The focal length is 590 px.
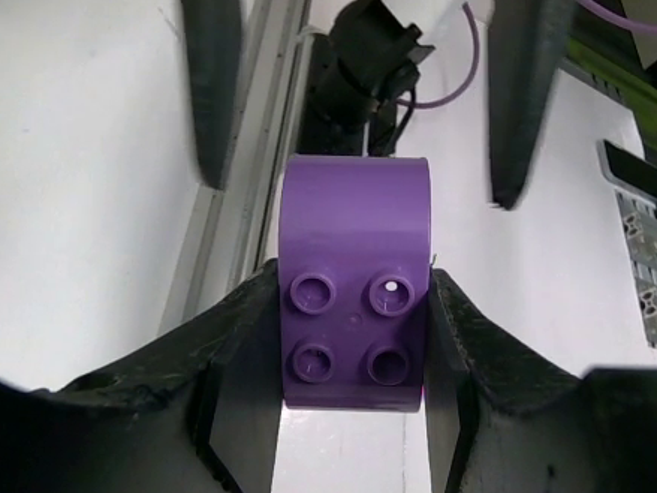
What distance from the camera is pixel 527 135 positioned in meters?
0.120

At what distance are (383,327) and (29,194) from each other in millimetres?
393

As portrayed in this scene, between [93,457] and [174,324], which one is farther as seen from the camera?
[174,324]

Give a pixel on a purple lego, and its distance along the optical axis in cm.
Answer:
(353,298), 12.6 cm

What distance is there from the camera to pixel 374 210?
0.408ft

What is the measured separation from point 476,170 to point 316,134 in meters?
0.223

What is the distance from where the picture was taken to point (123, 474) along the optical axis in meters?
0.059

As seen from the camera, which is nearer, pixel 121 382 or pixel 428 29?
pixel 121 382

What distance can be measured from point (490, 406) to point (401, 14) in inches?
18.66

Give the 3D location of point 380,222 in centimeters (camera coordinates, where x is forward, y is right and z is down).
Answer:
(12.4, 1.1, -0.5)

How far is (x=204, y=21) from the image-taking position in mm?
114

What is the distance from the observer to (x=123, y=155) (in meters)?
0.492

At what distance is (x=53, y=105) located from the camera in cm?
48.2

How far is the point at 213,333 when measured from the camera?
99mm

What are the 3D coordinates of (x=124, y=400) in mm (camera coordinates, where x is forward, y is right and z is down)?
(65, -21, 16)

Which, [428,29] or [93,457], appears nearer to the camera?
[93,457]

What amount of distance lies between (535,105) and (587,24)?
345.5 centimetres

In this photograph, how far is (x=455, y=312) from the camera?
0.355ft
